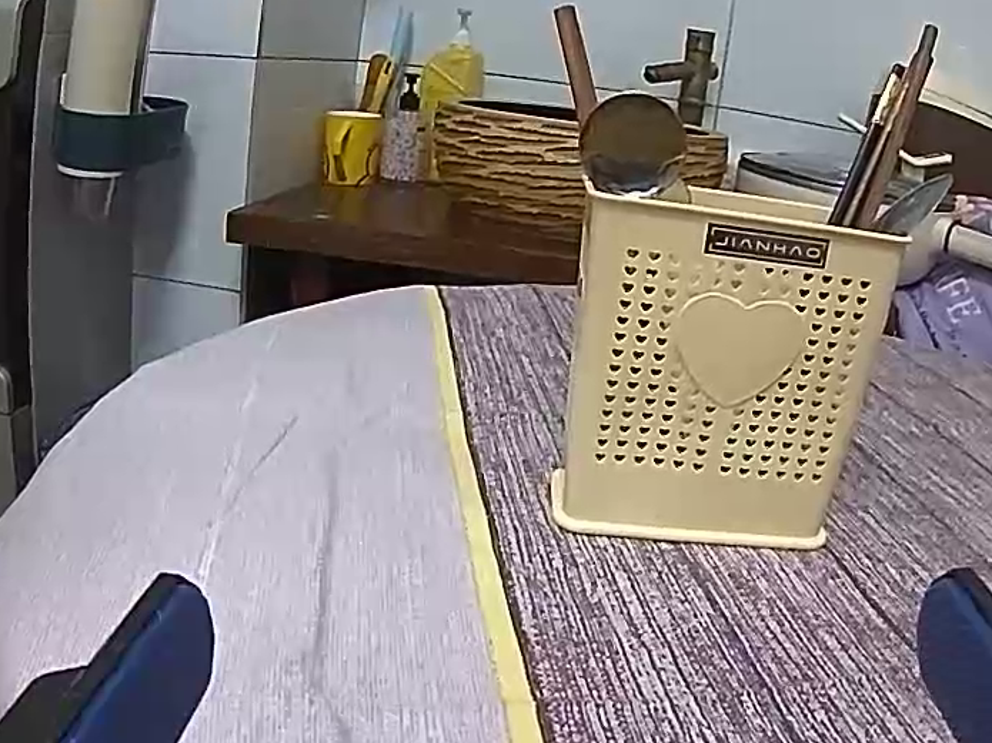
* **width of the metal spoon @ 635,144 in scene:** 4.6 cm
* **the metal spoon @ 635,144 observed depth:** 37.4 cm
